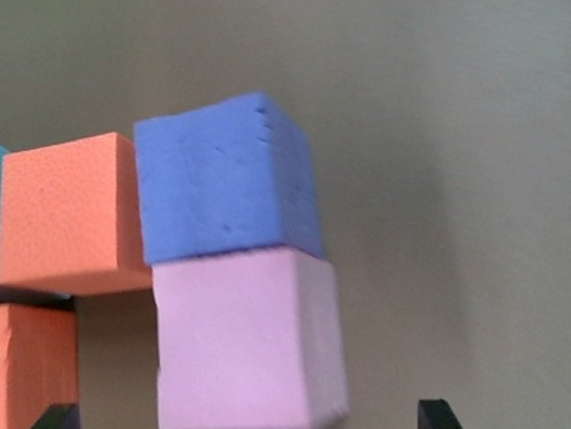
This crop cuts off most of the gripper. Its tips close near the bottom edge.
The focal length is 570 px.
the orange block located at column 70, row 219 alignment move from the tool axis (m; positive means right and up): (-0.081, 0.042)
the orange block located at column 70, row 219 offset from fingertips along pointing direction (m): 0.084
